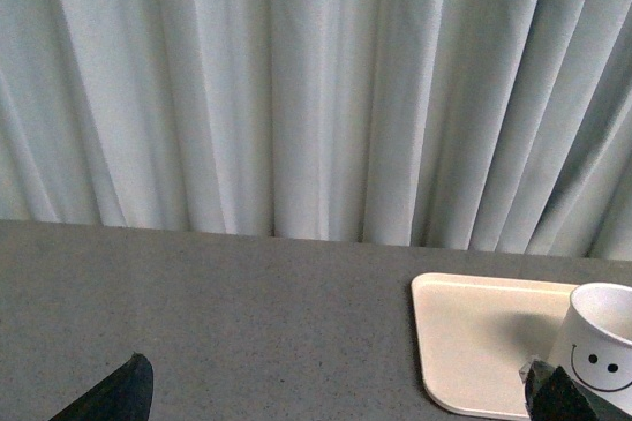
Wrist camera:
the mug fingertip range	13.7 in.
